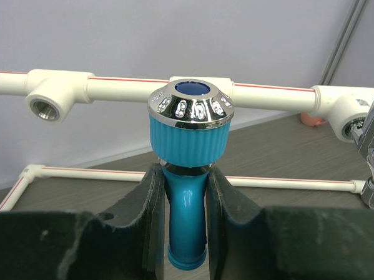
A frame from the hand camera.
For this image, determine the depth of the spot at pixel (x=360, y=143). Measure in m. Reply in plain English. The depth is 0.206 metres.
is the spot at pixel (x=131, y=121) further away than 2 metres from cam
(yes/no) No
Which is further into the scene, the blue-handled faucet at (x=190, y=130) or the white tee socket at (x=224, y=85)? Reply in plain English. The white tee socket is deeper.
